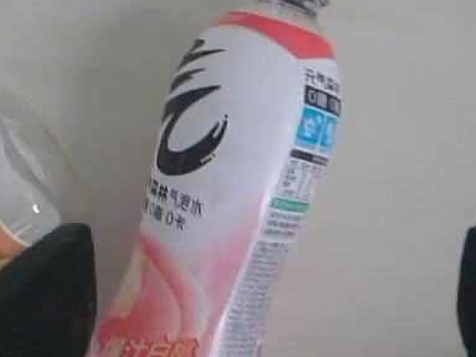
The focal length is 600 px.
**Question:** Tell me whether the jaws would still fall short of the bottle @ <251, 112> once pushed 20 cm along their axis.
**Answer:** no

**Question:** aligned with the bottle @ <251, 112> within 2.2 cm?
**Answer:** yes

